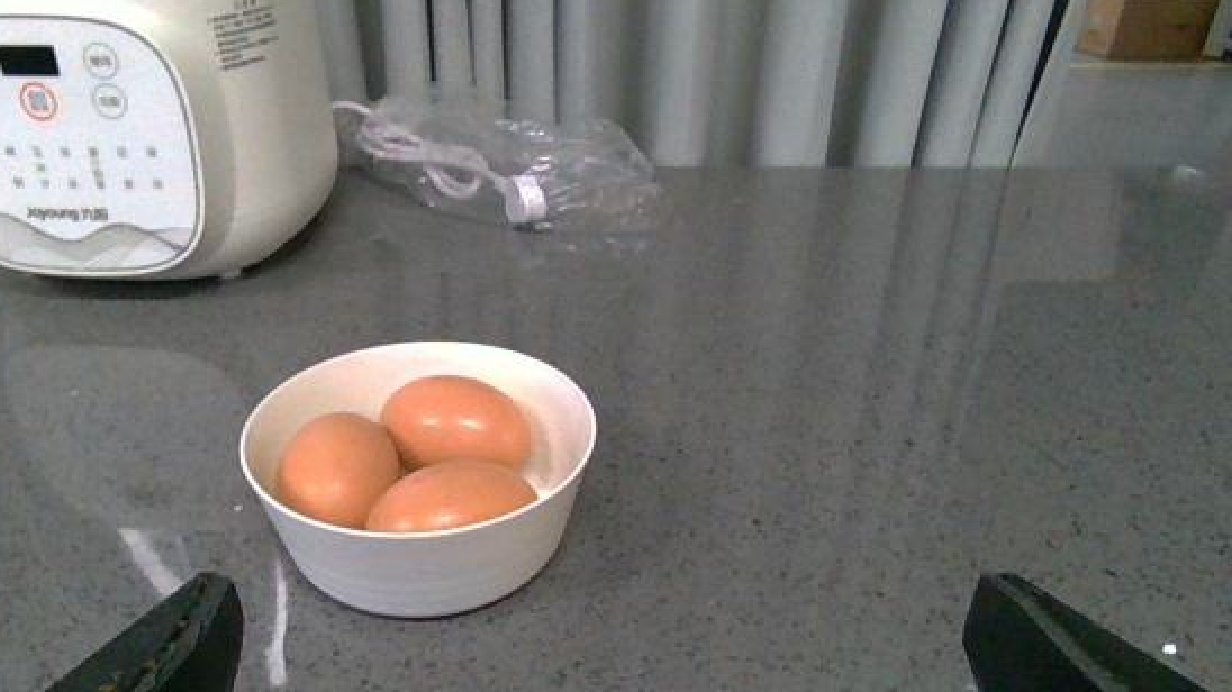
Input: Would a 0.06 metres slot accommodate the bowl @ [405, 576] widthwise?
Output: no
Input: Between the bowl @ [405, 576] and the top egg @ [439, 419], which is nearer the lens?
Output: the bowl
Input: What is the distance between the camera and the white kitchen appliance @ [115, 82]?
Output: approx. 42.4 centimetres
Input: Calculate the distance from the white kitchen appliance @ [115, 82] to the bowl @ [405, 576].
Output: approx. 30.4 centimetres
